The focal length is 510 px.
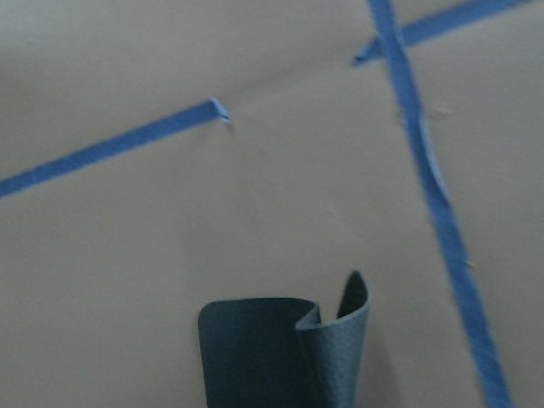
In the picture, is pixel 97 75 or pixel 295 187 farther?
pixel 97 75

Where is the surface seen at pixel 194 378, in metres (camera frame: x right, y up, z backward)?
(-0.038, -0.086, -0.257)

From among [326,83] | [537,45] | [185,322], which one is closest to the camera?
[537,45]

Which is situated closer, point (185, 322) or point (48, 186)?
point (185, 322)

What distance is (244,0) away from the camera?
0.821 ft

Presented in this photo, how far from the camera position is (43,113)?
11.62 inches

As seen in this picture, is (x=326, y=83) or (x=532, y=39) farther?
(x=326, y=83)

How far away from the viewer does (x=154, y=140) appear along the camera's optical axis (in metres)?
0.268

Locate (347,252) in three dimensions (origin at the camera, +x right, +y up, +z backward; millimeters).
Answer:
(34, -22, -229)

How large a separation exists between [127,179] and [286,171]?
0.089 m

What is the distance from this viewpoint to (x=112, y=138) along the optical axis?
0.911 ft

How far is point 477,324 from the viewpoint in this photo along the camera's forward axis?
0.209m

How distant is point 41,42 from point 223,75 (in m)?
0.119

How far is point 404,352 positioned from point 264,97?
132mm

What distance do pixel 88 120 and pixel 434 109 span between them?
7.17 inches

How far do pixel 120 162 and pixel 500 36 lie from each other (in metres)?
0.193

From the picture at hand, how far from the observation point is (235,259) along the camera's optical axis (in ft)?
0.819

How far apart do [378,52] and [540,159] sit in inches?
3.20

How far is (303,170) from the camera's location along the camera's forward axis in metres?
0.238

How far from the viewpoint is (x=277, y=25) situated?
0.799ft

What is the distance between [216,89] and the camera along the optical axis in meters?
0.255

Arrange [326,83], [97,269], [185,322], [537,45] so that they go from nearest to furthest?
[537,45] → [326,83] → [185,322] → [97,269]

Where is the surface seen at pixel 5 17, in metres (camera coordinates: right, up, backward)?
(-0.157, 0.110, -0.308)
